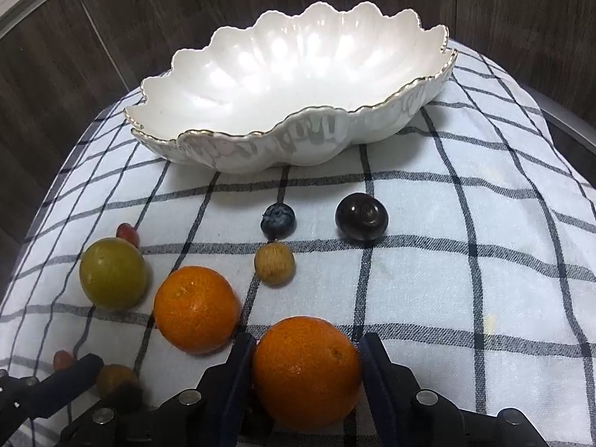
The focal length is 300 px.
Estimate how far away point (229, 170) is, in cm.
18.5
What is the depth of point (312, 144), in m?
0.155
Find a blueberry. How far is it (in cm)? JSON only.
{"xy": [277, 221], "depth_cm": 17.7}
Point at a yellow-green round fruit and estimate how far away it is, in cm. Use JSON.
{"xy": [113, 273], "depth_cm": 15.4}
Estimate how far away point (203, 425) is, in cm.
6.9
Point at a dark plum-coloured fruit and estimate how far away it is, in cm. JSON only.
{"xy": [361, 218], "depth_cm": 15.5}
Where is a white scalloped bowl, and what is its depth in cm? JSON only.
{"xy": [303, 137], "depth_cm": 14.6}
